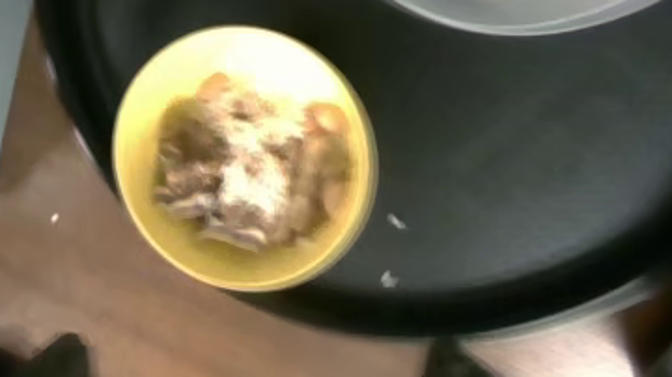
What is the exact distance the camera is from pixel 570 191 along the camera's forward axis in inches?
11.85

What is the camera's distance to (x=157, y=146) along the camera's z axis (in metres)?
0.290

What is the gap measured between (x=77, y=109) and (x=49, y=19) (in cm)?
5.0

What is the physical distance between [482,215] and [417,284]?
1.92 inches

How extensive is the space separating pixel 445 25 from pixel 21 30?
230mm

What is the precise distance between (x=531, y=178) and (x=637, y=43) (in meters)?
0.074

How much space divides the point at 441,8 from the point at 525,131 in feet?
0.232

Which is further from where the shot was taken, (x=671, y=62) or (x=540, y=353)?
(x=540, y=353)

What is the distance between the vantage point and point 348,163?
0.296 metres

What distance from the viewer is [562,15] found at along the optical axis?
26.5cm

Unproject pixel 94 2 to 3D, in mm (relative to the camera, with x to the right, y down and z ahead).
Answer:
(-131, -101, 309)

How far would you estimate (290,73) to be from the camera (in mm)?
293

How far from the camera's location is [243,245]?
0.298m

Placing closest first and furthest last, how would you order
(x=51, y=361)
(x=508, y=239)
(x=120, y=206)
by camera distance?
(x=51, y=361)
(x=508, y=239)
(x=120, y=206)

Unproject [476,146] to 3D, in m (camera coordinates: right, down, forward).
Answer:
(0.066, -0.021, 0.302)

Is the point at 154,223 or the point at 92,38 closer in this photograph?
the point at 154,223

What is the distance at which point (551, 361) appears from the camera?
1.077 feet

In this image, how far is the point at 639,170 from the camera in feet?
0.967

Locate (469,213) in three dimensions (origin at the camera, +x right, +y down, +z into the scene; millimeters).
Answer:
(64, 12, 311)

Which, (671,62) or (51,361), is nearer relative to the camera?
(51,361)

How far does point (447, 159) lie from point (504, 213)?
0.038 metres

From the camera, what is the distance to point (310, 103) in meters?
0.300

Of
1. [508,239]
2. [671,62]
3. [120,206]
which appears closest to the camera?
[671,62]
